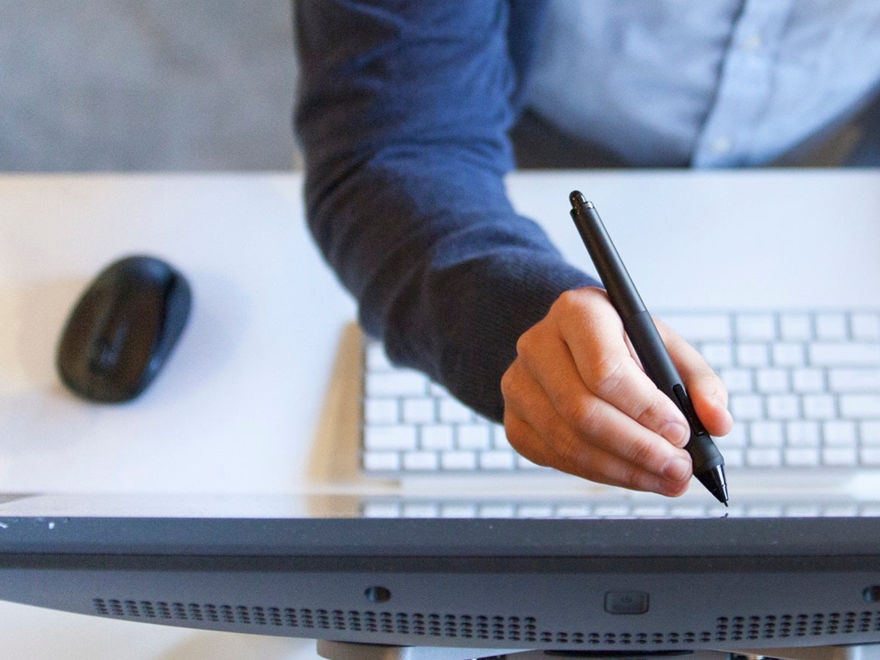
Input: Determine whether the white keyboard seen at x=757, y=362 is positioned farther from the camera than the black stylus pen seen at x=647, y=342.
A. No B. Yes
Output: B.
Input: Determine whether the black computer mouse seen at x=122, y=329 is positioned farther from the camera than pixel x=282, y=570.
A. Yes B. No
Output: A.
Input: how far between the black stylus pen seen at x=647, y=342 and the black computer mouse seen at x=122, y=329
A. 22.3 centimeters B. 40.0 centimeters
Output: B.
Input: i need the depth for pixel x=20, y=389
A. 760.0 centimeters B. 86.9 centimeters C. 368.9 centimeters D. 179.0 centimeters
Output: B.
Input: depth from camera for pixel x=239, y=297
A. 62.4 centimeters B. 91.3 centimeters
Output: B.
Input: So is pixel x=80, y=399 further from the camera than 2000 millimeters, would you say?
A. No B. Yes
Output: A.
